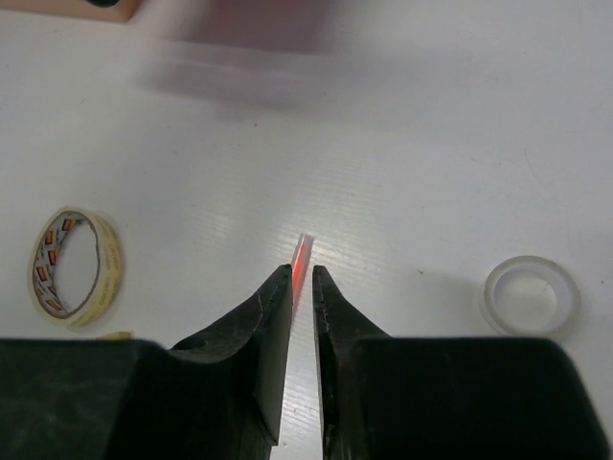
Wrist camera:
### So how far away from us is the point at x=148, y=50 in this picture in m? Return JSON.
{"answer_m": 0.389}

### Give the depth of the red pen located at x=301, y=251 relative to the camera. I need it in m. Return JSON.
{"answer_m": 0.279}

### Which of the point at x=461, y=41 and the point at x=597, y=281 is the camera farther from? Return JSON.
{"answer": "point at x=461, y=41"}

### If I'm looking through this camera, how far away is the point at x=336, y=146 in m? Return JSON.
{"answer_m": 0.299}

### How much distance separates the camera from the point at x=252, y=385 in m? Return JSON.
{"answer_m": 0.069}

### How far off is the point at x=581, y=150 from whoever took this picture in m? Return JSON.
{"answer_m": 0.251}

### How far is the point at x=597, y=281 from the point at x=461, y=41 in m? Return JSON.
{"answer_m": 0.204}

